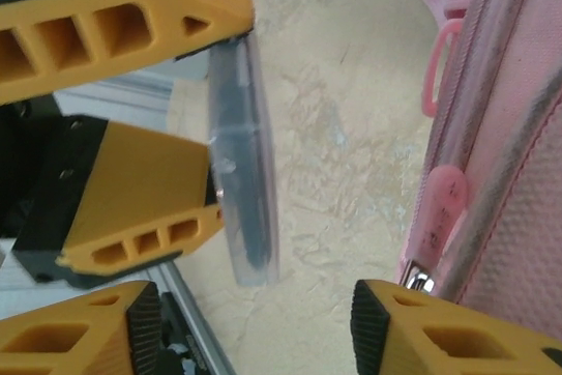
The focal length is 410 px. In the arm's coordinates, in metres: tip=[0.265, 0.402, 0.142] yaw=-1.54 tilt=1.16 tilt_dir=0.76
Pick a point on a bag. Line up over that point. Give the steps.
Bag: pixel (535, 134)
Where the gripper would land: (530, 287)
Gap right in the picture: about 0.050 m
Gap up in the picture: about 0.032 m
Picture right, in the arm's axes = (cos(yaw), sin(yaw)) = (cos(-1.54), sin(-1.54)) = (0.031, -1.000)
Picture up, in the arm's axes = (-sin(yaw), cos(yaw)) = (1.000, 0.031)
Move = gap right * picture right + gap up * picture up = 0.050 * (0.031, -1.000) + 0.032 * (1.000, 0.031) = (0.034, -0.049) m
New position = tip + move = (0.265, 0.402) + (0.034, -0.049) = (0.299, 0.353) m
Distance to move = sqrt(0.034^2 + (-0.049)^2) = 0.060 m
Lined up before moving (within 0.02 m)? 0.060 >= 0.02, so no
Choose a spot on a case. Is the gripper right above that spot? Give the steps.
Case: pixel (240, 186)
Where the gripper would land: (530, 287)
Gap right in the picture: about 0.015 m, ignoring height (the point only appears left of the landing spot because of the viewpoint)
Gap up in the picture: about 0.023 m
Picture right, in the arm's axes = (cos(yaw), sin(yaw)) = (cos(-1.54), sin(-1.54)) = (0.031, -1.000)
Picture up, in the arm's axes = (-sin(yaw), cos(yaw)) = (1.000, 0.031)
Move = gap right * picture right + gap up * picture up = 0.015 * (0.031, -1.000) + 0.023 * (1.000, 0.031) = (0.023, -0.014) m
New position = tip + move = (0.265, 0.402) + (0.023, -0.014) = (0.288, 0.388) m
Distance to move = sqrt(0.023^2 + (-0.014)^2) = 0.027 m
Lined up (within 0.02 m)? 0.027 >= 0.02, so no
